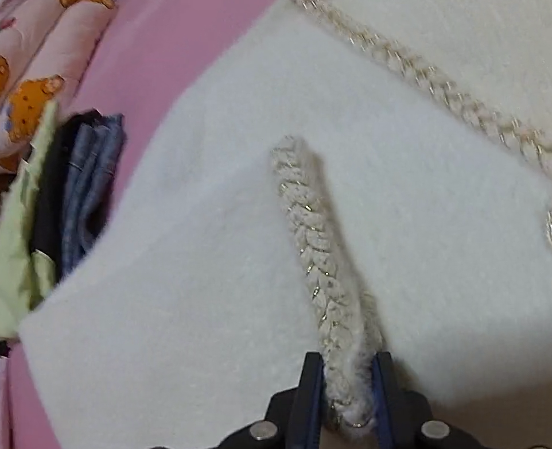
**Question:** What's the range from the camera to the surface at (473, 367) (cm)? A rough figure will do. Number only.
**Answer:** 9

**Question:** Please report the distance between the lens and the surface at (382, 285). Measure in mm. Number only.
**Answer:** 120

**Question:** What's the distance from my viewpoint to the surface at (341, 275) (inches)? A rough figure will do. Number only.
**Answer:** 5

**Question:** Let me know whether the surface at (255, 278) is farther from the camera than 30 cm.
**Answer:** nope

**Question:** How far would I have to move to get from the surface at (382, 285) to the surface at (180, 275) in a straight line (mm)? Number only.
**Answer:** 105

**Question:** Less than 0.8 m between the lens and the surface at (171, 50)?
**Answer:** yep

